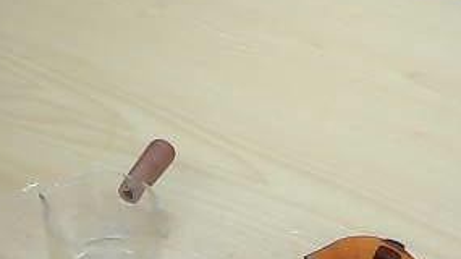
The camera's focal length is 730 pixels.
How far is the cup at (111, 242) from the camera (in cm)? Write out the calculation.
Actual span ≈ 7.0 cm
Opposite edges: (49, 252), (166, 234)
Apparent span = √((166 - 49)² + (252 - 234)²) = 118 px
Distance = focal length · actual span / apparent span = 730 · 7.0 / 118 = 43.3 cm
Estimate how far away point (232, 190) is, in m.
0.511
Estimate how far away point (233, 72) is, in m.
0.630
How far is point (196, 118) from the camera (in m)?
0.571
